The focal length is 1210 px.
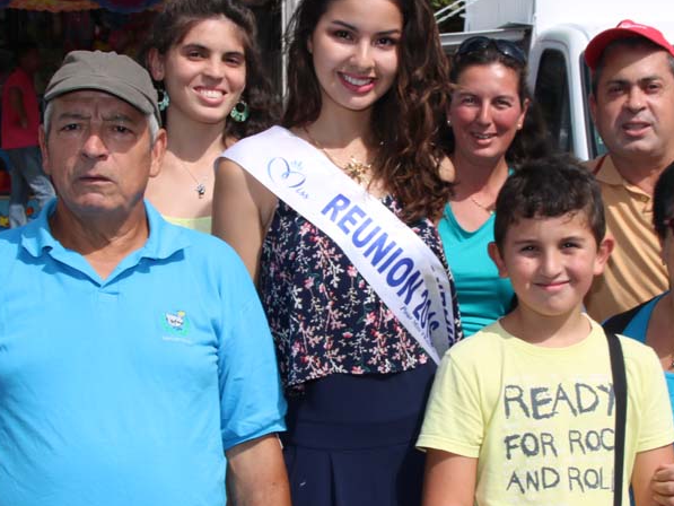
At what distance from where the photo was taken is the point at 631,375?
2.31 m

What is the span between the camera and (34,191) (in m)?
10.6

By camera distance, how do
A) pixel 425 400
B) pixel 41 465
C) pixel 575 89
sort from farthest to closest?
pixel 575 89 → pixel 425 400 → pixel 41 465

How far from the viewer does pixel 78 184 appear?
225cm

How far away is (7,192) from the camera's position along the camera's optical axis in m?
11.3

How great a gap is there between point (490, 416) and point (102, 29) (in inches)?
401

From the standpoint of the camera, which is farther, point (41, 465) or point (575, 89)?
point (575, 89)

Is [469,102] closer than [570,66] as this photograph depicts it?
Yes

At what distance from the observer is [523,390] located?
2.30 m

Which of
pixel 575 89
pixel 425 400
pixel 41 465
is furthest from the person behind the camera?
pixel 575 89

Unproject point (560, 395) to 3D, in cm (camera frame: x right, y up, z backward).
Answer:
(43, -27, -229)

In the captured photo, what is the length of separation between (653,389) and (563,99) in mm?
4078

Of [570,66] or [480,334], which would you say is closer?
[480,334]

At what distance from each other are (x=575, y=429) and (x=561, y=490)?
0.38 ft

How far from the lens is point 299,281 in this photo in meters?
2.62

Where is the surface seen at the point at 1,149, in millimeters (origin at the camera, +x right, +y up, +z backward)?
(-3202, 987, -11662)

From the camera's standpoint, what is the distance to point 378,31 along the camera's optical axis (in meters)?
2.67

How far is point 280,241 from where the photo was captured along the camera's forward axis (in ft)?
8.73

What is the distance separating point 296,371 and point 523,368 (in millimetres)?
510

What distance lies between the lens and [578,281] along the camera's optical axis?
2.37 meters

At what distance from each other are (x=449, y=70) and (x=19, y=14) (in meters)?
9.76

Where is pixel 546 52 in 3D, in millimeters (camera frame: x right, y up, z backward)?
(1136, 1083, -6495)

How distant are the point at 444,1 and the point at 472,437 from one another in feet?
29.9
